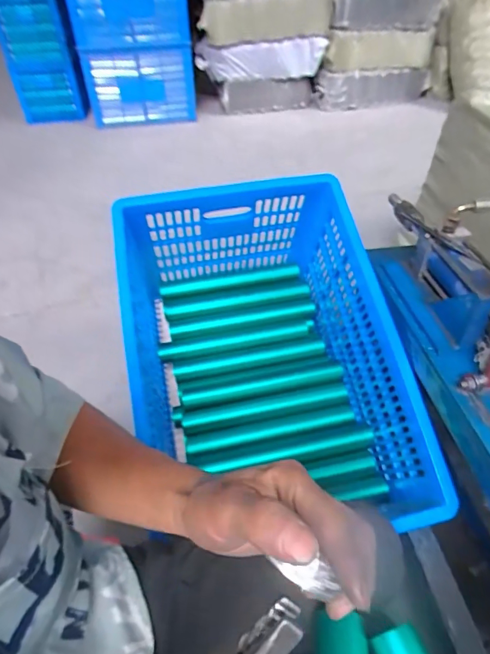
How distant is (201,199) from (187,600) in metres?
0.658

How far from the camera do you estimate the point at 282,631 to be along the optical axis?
0.190 meters

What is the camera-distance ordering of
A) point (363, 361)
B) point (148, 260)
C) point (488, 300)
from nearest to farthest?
point (488, 300) < point (363, 361) < point (148, 260)

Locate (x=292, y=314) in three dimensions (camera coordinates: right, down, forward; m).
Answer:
(0.120, -0.032, 1.042)

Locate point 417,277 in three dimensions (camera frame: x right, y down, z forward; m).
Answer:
(0.314, -0.091, 0.749)

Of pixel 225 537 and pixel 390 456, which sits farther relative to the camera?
pixel 390 456

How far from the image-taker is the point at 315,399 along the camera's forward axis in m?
0.909

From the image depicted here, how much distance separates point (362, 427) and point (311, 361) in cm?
20.3

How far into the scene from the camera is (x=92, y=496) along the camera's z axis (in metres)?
0.333

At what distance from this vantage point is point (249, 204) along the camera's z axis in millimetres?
856

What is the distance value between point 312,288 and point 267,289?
117mm

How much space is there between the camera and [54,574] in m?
0.284

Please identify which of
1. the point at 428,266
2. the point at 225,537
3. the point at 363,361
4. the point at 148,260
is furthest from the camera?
the point at 148,260

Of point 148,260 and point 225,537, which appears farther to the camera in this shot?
point 148,260

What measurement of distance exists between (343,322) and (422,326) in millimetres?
232

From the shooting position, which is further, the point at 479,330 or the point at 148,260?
the point at 148,260

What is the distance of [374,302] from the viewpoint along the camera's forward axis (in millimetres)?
740

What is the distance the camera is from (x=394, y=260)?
0.812m

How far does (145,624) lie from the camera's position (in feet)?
1.363

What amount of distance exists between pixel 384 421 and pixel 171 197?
1.937ft

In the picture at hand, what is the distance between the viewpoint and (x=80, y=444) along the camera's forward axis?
1.117 feet

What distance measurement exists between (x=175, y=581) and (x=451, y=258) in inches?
23.91

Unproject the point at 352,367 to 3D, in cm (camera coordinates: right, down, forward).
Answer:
(23.1, 8.6, 88.3)
